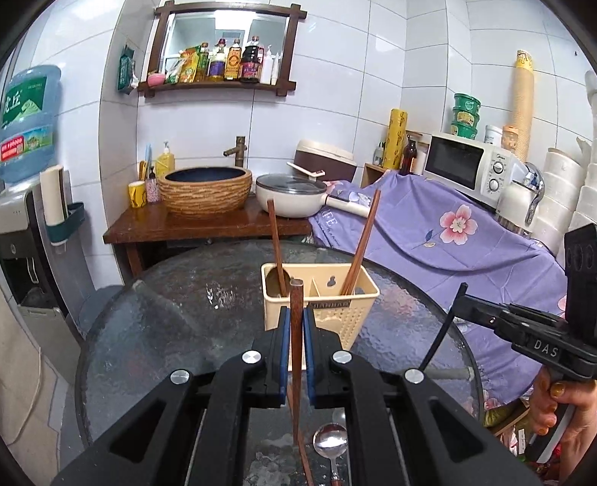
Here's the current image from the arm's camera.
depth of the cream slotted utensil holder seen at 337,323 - 0.28 m
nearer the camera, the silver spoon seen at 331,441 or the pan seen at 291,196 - the silver spoon
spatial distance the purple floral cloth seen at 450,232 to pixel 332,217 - 0.48 m
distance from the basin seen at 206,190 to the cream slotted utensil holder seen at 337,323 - 0.63 m
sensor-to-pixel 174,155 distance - 0.99 m
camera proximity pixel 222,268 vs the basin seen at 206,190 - pixel 222,268
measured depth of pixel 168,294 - 0.44 m
